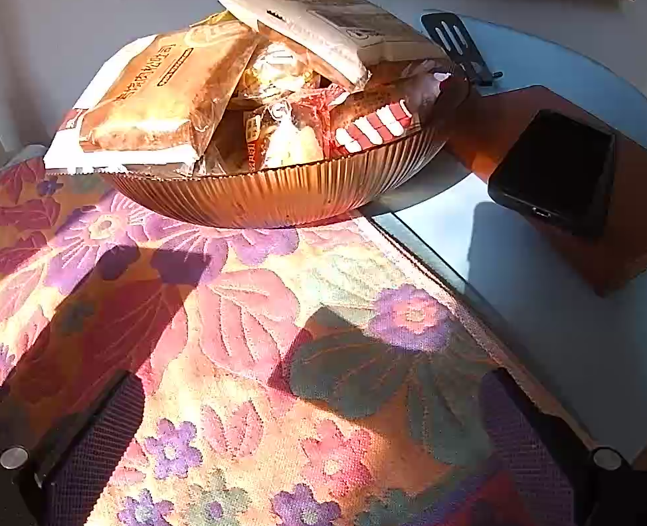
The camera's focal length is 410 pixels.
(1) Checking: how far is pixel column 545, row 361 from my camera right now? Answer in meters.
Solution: Pixel column 545, row 361 sits about 0.182 meters away.
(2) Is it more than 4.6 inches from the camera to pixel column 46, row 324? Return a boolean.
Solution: True
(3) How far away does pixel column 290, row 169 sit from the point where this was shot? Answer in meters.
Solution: 0.169 meters.
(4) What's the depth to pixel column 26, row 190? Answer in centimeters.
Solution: Maybe 32.2 centimeters.
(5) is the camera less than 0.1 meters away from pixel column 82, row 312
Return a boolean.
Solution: False
